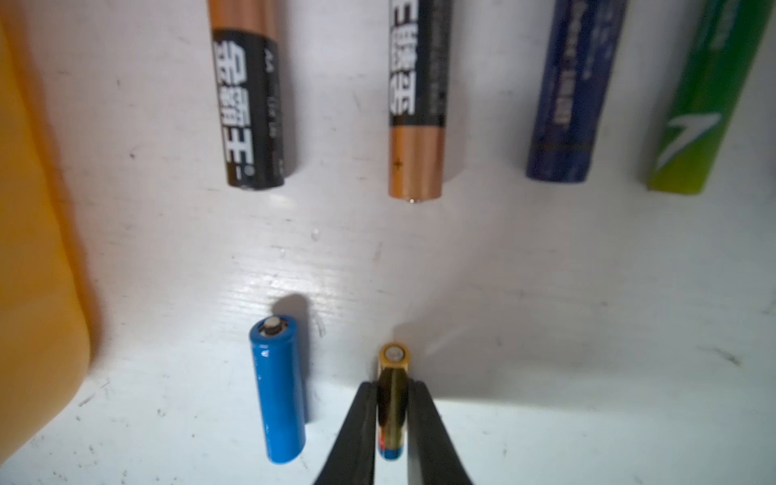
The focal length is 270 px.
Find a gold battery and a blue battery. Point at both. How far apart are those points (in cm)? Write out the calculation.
Gold battery: at (393, 357), depth ≈ 8.6 cm
Blue battery: at (277, 390), depth ≈ 8.6 cm
Gap in the image plane ≈ 3.8 cm
Depth gap = 8.6 - 8.6 = 0.0 cm
Total distance = sqrt(gap in the image plane^2 + depth gap^2) = sqrt(3.8^2 + 0.0^2) = 3.8 cm
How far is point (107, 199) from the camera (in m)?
0.082
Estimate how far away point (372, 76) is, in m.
0.068
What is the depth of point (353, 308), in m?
0.089
